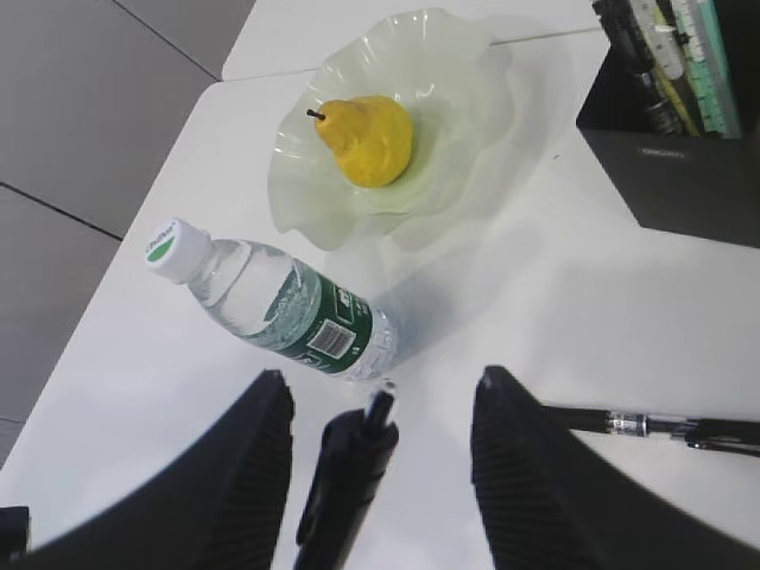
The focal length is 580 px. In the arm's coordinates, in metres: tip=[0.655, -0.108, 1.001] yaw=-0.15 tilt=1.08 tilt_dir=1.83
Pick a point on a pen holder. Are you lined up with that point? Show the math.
Pen holder: at (683, 156)
Going straight down, the gripper lands at: (648, 499)
Error right in the image ≈ 0.063 m
Error up in the image ≈ 0.123 m
Image right, in the arm's axes = (cos(yaw), sin(yaw)) = (cos(-0.15), sin(-0.15)) = (0.989, -0.149)
Image up, in the arm's axes = (-sin(yaw), cos(yaw)) = (0.149, 0.989)
Move = error right × image right + error up × image up = 0.063 × (0.989, -0.149) + 0.123 × (0.149, 0.989) = (0.081, 0.112) m
Goal = tip + move = (0.655, -0.108) + (0.081, 0.112) = (0.736, 0.004) m
Length of the move = √(0.081² + 0.112²) = 0.138 m
Lined up (within 0.02 m)? 0.138 ≥ 0.02, so no
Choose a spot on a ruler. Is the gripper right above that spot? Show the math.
Ruler: at (662, 40)
Going straight down, the gripper lands at: (648, 499)
Error right in the image ≈ 0.071 m
Error up in the image ≈ 0.186 m
Image right, in the arm's axes = (cos(yaw), sin(yaw)) = (cos(-0.15), sin(-0.15)) = (0.989, -0.149)
Image up, in the arm's axes = (-sin(yaw), cos(yaw)) = (0.149, 0.989)
Move = error right × image right + error up × image up = 0.071 × (0.989, -0.149) + 0.186 × (0.149, 0.989) = (0.098, 0.173) m
Goal = tip + move = (0.655, -0.108) + (0.098, 0.173) = (0.753, 0.065) m
Length of the move = √(0.098² + 0.173²) = 0.199 m
Lined up (within 0.02 m)? 0.199 ≥ 0.02, so no
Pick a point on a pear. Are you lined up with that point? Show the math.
Pear: at (366, 141)
Going straight down, the gripper lands at: (648, 499)
Error right in the image ≈ -0.135 m
Error up in the image ≈ 0.266 m
Image right, in the arm's axes = (cos(yaw), sin(yaw)) = (cos(-0.15), sin(-0.15)) = (0.989, -0.149)
Image up, in the arm's axes = (-sin(yaw), cos(yaw)) = (0.149, 0.989)
Move = error right × image right + error up × image up = -0.135 × (0.989, -0.149) + 0.266 × (0.149, 0.989) = (-0.094, 0.283) m
Goal = tip + move = (0.655, -0.108) + (-0.094, 0.283) = (0.561, 0.175) m
Length of the move = √((-0.094)² + 0.283²) = 0.298 m
Lined up (within 0.02 m)? 0.298 ≥ 0.02, so no
